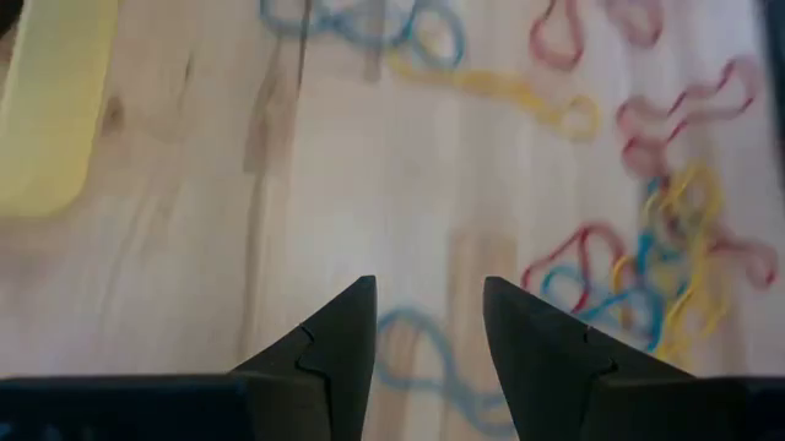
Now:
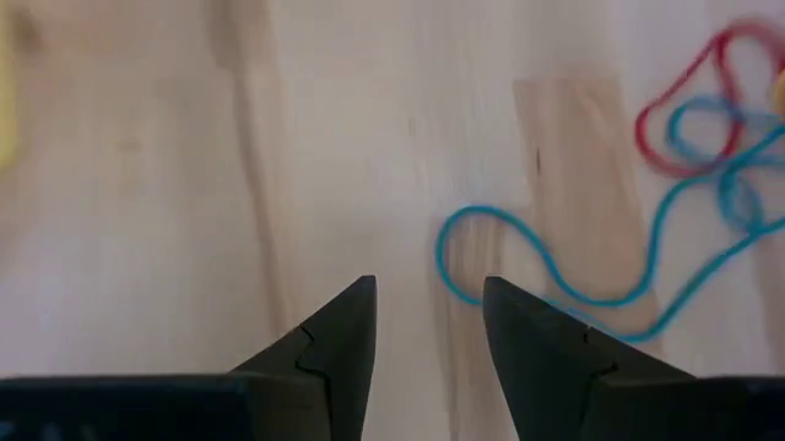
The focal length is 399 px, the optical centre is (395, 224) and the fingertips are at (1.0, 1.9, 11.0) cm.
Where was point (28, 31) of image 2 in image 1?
[116, 111]
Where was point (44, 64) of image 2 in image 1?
[120, 139]
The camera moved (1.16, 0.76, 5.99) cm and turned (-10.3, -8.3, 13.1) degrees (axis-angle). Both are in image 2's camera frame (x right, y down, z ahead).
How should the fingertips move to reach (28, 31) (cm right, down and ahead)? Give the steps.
In image 1: (116, 111)
Lens distortion: small
Without the rotation = (116, 111) rotated by (10.3, 8.3, -13.1) degrees = (158, 103)
Parallax in x = 158 - 28 = 130 px
Pixels from centre = 158 - 395 = -237 px
Depth = (focal length * move right - pixels from centre * move ahead) / parallax = (399 * 1.16 - (-237) * 5.99) / 130 = (462.84 - (-1419.63)) / 130 = 1882.47 / 130 = 14.5 cm
Right of the camera ≈ -13.5 cm
Down from the camera ≈ -7.1 cm
Offset = (right, down, depth) - fingertips = (-13.5, -7.1, 14.5) - (1.0, 1.9, 11.0) = (-14.5, -9.0, 3.5) cm
Would closing now pinch that exact spot? no
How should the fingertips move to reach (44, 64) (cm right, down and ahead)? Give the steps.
In image 1: (120, 139)
Lens distortion: small
Without the rotation = (120, 139) rotated by (10.3, 8.3, -13.1) degrees = (170, 129)
Parallax in x = 170 - 44 = 126 px
Pixels from centre = 170 - 395 = -225 px
Depth = (focal length * move right - pixels from centre * move ahead) / parallax = (399 * 1.16 - (-225) * 5.99) / 126 = (462.84 - (-1347.75)) / 126 = 1810.59 / 126 = 14.4 cm
Right of the camera ≈ -12.9 cm
Down from the camera ≈ -5.9 cm
Offset = (right, down, depth) - fingertips = (-12.9, -5.9, 14.4) - (1.0, 1.9, 11.0) = (-13.9, -7.8, 3.4) cm
Would closing now pinch that exact spot? no
